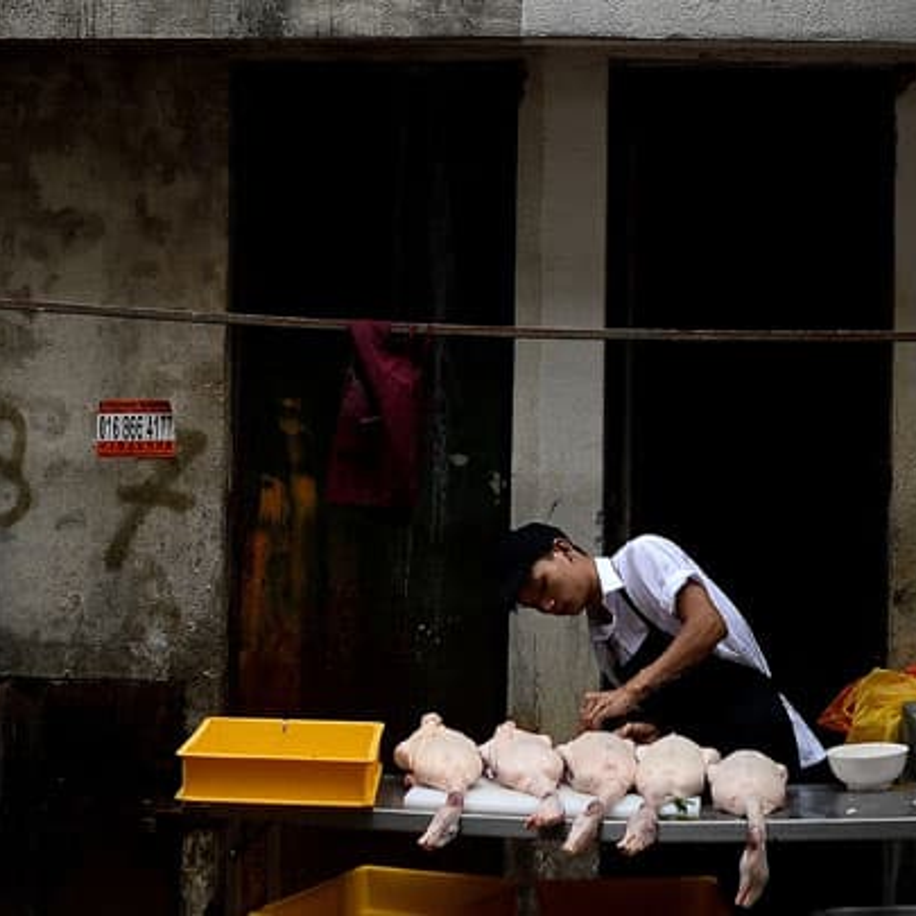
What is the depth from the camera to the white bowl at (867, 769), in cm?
451.6
